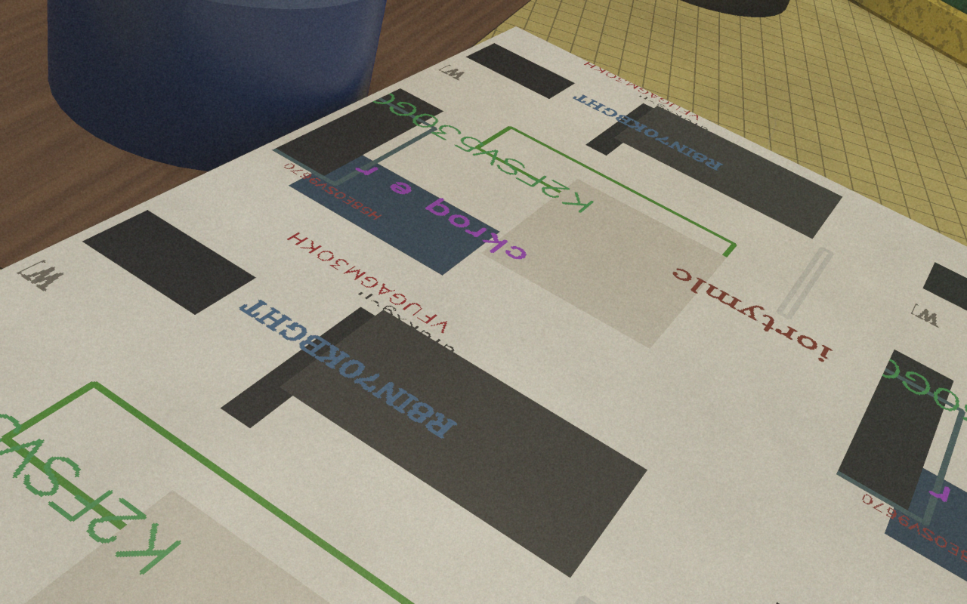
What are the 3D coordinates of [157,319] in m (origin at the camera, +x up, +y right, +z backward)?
(-0.003, -0.053, -0.169)

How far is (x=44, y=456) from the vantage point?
0.469 ft

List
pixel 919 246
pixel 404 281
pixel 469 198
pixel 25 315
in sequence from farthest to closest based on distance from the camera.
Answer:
1. pixel 919 246
2. pixel 469 198
3. pixel 404 281
4. pixel 25 315

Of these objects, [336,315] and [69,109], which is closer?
[336,315]

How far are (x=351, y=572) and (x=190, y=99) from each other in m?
0.122

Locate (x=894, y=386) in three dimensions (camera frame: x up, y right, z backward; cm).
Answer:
(-1.7, 8.1, -20.5)

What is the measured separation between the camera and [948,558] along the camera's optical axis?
17.1cm

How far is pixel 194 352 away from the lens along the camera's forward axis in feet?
0.542

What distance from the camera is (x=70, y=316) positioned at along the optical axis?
16.5cm

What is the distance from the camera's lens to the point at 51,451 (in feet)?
0.471

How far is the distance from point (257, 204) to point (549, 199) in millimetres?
64

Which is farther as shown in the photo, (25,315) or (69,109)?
(69,109)

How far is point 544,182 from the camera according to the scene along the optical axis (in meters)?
0.233

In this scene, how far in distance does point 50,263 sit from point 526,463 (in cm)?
8.5

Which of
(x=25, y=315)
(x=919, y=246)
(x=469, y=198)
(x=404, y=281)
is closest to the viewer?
(x=25, y=315)

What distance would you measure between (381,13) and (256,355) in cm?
10.7

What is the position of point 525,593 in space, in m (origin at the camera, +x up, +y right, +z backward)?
(-0.040, 0.006, -0.145)

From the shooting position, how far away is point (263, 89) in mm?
224

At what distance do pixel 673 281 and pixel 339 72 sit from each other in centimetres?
8.8

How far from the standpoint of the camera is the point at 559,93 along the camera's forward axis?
0.271 meters

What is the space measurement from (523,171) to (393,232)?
0.044 m

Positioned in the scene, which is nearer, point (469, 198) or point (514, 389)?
point (514, 389)

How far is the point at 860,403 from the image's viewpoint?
0.650 feet
